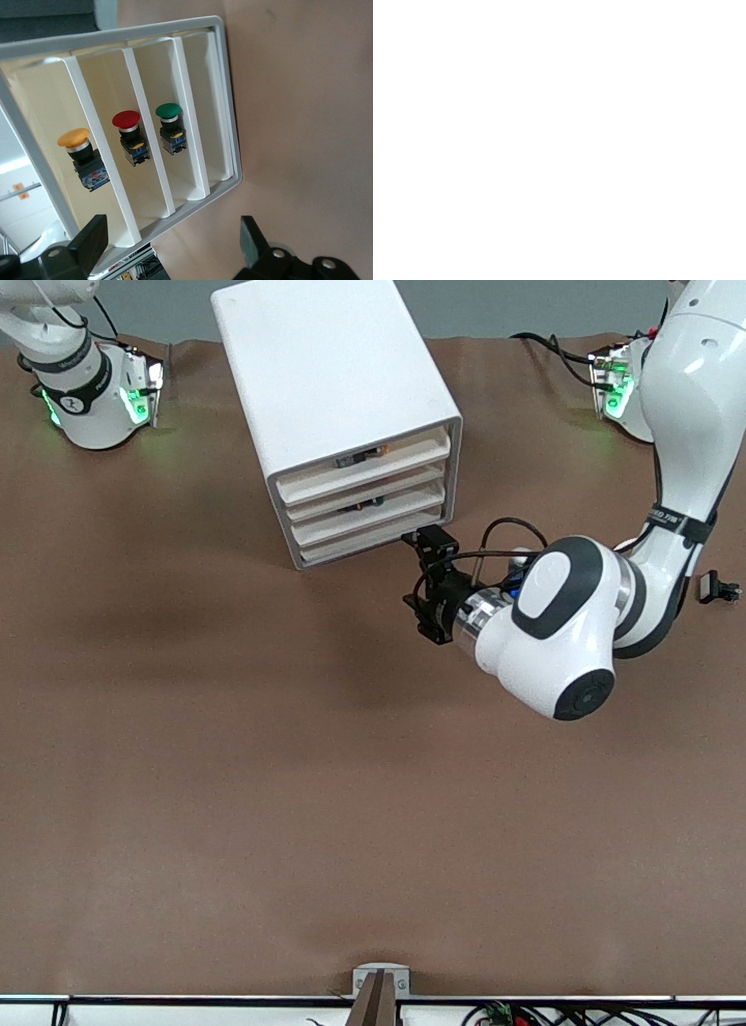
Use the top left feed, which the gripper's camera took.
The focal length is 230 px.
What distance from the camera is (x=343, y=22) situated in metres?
0.216

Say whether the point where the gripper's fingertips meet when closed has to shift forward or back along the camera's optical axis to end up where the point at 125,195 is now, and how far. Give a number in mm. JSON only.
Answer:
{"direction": "forward", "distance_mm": 122}

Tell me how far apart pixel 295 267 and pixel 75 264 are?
94mm

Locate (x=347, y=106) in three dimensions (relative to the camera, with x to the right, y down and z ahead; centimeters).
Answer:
(16.9, -3.8, 23.8)

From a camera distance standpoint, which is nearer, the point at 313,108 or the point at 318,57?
the point at 318,57

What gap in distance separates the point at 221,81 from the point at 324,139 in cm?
17.0

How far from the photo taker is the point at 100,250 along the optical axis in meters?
0.139

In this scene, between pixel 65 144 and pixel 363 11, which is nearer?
pixel 363 11

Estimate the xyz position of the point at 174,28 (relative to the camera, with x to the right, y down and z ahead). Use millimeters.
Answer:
(-18, -145, 285)

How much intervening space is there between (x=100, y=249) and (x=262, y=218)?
1.136 ft

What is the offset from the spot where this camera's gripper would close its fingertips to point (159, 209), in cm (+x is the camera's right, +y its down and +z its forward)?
(-3.8, 4.8, 20.8)

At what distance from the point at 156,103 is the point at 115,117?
0.087m

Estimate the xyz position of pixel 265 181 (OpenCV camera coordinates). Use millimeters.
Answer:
(129, 66, 378)

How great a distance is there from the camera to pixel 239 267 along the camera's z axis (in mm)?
555

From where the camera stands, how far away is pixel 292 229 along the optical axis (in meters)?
0.364

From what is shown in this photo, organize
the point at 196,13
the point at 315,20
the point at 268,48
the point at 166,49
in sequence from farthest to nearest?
the point at 196,13 > the point at 166,49 > the point at 268,48 > the point at 315,20

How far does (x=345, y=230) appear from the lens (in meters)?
0.288

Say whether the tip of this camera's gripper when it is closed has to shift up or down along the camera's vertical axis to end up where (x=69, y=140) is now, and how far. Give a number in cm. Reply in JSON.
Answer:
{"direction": "up", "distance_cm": 6.4}

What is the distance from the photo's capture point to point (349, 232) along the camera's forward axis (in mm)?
285

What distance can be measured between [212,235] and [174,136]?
38.4 cm

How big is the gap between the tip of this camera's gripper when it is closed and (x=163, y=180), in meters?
0.170

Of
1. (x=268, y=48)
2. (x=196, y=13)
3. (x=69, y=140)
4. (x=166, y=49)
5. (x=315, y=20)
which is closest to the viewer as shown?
(x=315, y=20)

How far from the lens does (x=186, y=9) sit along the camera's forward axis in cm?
39.1

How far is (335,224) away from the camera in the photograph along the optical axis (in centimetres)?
29.6

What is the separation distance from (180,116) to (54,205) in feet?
0.674

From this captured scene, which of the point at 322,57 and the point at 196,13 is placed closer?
the point at 322,57

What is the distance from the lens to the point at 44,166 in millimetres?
237
